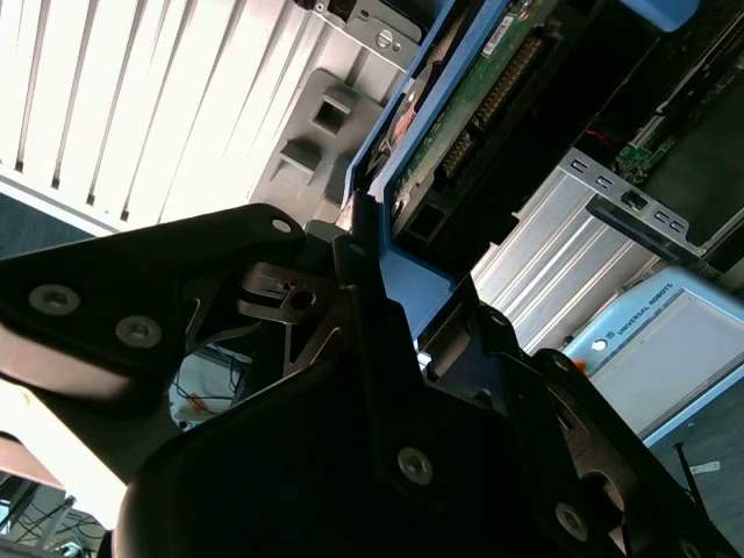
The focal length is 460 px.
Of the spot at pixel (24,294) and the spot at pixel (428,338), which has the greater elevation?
It's the spot at pixel (24,294).
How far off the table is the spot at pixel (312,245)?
Its height is 377 millimetres.
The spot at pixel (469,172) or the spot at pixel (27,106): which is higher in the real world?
The spot at pixel (469,172) is higher.
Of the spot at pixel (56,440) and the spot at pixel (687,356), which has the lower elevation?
It's the spot at pixel (687,356).
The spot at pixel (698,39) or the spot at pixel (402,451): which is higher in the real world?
It's the spot at pixel (402,451).
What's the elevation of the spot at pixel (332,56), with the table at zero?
Its height is 0 millimetres.
